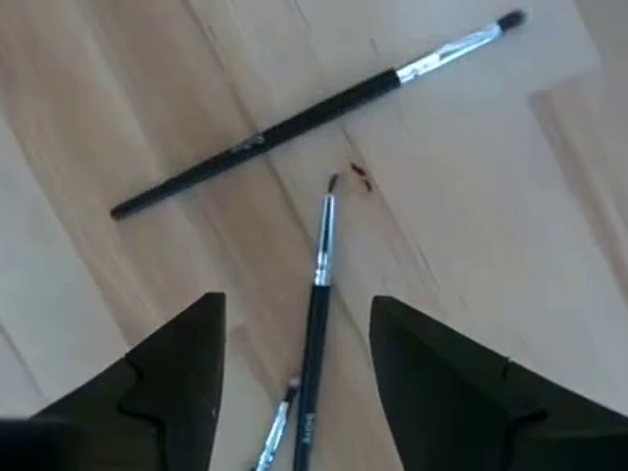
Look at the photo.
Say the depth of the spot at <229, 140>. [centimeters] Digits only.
16.7
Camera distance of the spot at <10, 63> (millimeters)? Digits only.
166
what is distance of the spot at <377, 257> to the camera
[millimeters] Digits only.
172
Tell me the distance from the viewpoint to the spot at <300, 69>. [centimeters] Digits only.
16.1
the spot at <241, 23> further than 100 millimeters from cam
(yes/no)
yes
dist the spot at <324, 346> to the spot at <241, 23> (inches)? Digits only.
4.3
